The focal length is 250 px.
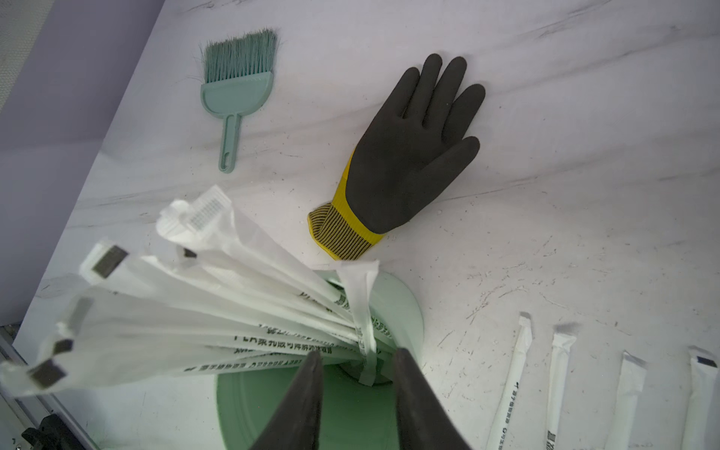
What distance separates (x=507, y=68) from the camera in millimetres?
271

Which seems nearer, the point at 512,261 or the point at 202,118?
the point at 512,261

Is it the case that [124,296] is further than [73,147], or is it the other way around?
[73,147]

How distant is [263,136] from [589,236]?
1.238 feet

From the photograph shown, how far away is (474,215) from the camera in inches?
10.12

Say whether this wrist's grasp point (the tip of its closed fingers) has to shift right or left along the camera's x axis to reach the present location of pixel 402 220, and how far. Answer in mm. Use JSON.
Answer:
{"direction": "right", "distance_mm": 46}

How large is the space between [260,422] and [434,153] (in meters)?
0.246

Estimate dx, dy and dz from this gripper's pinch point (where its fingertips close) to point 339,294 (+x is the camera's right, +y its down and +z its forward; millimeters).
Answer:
(-9, -15, 35)

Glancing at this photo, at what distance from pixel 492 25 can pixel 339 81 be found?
18.3 centimetres

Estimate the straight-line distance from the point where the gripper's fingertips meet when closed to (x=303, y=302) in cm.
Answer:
3.9

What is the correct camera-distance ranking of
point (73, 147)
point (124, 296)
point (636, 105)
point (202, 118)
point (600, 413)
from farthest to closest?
1. point (73, 147)
2. point (202, 118)
3. point (636, 105)
4. point (600, 413)
5. point (124, 296)

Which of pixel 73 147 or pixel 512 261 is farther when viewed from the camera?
pixel 73 147

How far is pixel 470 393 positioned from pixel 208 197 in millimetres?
267

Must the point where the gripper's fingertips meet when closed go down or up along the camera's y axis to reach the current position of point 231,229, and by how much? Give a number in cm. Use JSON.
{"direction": "up", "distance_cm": 4.8}

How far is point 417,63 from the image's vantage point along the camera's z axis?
300 mm

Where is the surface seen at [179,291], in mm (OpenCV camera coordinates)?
(-65, 25, 93)

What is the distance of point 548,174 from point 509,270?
0.313 feet

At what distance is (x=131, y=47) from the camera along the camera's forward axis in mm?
443

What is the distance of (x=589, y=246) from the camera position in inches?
8.95

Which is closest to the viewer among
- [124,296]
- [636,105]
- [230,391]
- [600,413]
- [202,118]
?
[124,296]

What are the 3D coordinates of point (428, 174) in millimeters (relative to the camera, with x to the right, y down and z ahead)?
(70, -40, 243)

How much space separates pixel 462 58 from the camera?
10.25 inches

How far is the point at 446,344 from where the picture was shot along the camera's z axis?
0.245m

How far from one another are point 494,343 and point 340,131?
10.54 inches

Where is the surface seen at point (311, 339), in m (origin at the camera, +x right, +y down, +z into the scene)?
(-0.025, 0.062, 0.140)

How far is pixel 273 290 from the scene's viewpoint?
111 mm

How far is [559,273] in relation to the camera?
9.06 inches
